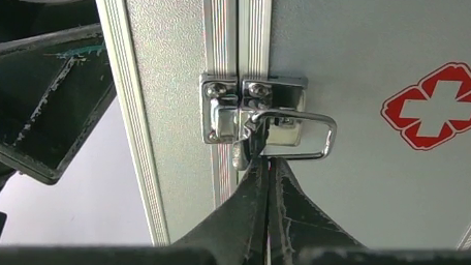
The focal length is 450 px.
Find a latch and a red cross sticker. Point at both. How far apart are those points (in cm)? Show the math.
Latch: at (252, 112), depth ~ 14.4 cm
Red cross sticker: at (441, 107), depth ~ 15.8 cm
Offset in the image plane ~ 6.6 cm
Depth offset = 15.8 - 14.4 = 1.4 cm
Total distance = sqrt(offset in the image plane**2 + depth offset**2) = sqrt(6.6**2 + 1.4**2) = 6.7 cm
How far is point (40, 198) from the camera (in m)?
0.761
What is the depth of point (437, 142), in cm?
17.0
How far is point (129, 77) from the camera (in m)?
0.146
